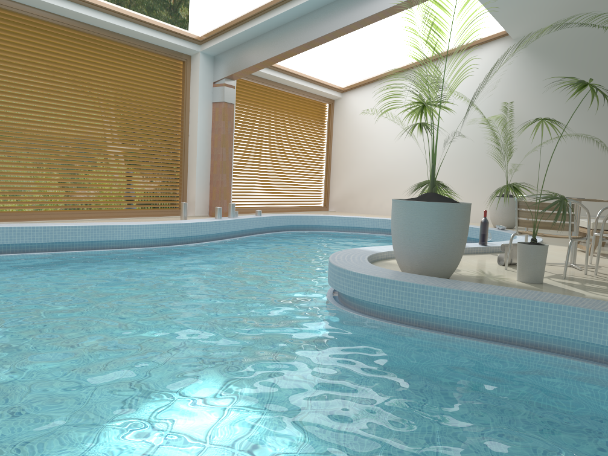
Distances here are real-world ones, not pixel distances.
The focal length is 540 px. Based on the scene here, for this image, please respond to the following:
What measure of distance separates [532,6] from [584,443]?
1006cm

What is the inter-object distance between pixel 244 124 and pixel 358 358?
9.34m

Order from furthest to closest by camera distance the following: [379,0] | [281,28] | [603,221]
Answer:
[281,28], [379,0], [603,221]

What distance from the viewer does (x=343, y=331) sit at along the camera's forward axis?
3.69m

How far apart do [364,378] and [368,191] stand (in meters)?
11.5

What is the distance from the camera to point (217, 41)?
31.7 ft

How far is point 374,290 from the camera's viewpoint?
13.2 feet

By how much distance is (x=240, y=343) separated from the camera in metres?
3.30

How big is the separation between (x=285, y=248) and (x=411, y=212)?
157 inches

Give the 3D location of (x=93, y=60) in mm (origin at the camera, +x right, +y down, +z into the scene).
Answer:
(-3407, -2704, 8656)

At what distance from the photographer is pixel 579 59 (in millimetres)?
11229

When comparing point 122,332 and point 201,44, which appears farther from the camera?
point 201,44

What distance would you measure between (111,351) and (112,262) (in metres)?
3.24

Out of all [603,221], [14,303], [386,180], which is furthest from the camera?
[386,180]

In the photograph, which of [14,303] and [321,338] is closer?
[321,338]

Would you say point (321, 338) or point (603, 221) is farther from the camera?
point (603, 221)

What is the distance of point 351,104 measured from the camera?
46.6ft

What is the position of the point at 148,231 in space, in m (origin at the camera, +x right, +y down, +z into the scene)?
(-2.14, 0.05, 7.37)

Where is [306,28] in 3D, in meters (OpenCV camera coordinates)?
(0.04, -3.37, 9.05)

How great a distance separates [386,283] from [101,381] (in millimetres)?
2114

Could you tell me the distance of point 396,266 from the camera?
511cm

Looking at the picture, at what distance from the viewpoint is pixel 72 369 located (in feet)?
8.94

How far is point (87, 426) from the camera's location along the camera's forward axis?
2130 mm
